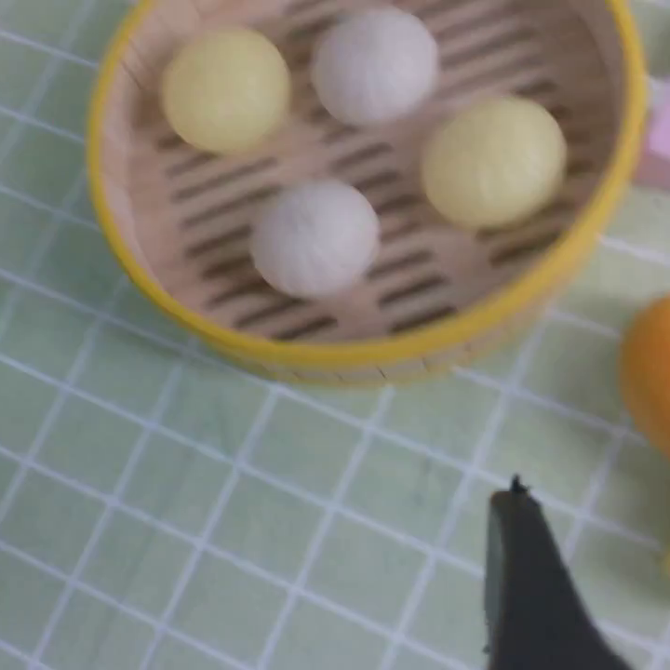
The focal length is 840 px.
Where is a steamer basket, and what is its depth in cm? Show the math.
Position in the image: (455, 287)
Edge pixels: (92, 191), (622, 191)
Span in pixels = 622 - 92 = 530 px
True span: about 21.2 cm
Distance from the camera = focal length * true span / span in pixels = 840 * 21.2 / 530 = 33.6 cm
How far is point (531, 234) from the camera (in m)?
0.348
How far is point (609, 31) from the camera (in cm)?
32.8
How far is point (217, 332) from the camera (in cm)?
33.4
